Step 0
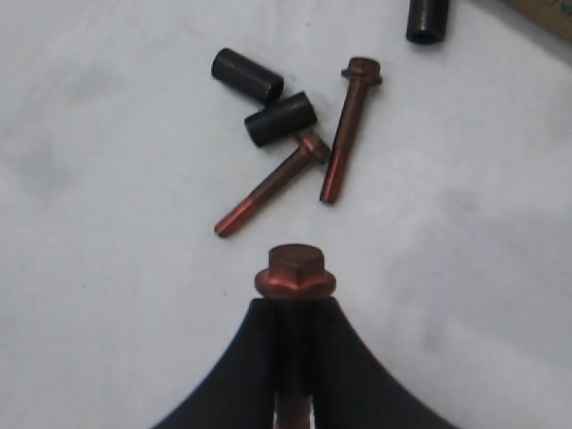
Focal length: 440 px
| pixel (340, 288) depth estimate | 219mm |
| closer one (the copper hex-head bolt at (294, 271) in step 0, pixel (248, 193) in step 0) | the copper hex-head bolt at (294, 271) in step 0 |
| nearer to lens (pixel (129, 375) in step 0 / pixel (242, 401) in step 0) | pixel (242, 401) in step 0 |
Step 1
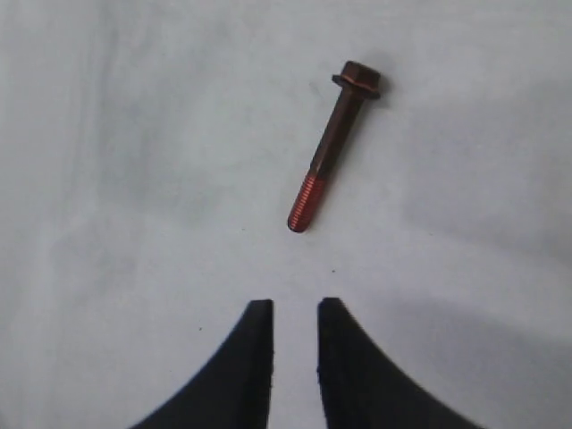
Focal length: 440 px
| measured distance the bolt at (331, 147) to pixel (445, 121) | 45mm |
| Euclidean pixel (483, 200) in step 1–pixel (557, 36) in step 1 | 61mm |
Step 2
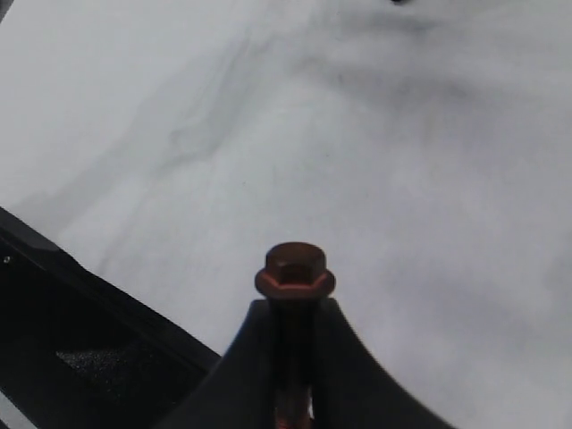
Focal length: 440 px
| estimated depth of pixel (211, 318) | 377mm |
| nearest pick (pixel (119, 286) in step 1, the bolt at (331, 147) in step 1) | the bolt at (331, 147) in step 1 |
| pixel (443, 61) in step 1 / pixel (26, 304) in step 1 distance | 281mm |
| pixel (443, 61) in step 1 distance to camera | 165mm |
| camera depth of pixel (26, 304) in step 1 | 281mm |
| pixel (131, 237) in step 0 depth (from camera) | 240mm |
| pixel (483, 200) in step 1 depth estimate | 163mm |
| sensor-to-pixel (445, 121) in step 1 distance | 166mm |
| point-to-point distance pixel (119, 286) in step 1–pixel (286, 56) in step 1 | 155mm |
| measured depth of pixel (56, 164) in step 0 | 250mm |
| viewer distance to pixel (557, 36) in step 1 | 149mm |
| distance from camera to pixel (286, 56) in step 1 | 191mm |
